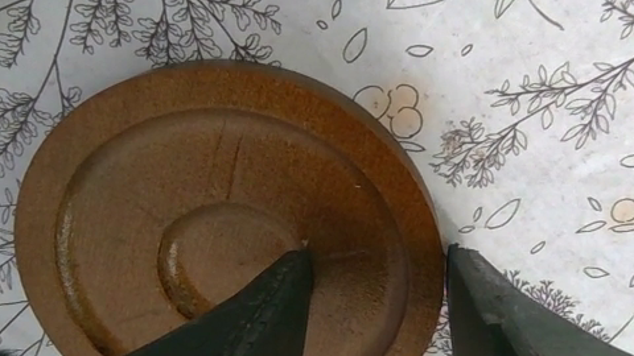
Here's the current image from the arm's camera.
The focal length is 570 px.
For the fingertips to be even with the coaster at (217, 165), the arm must advance 1.1 cm.
Relative to the jaws, the side-to-side position of the coaster at (217, 165) is 4.0 cm to the left.
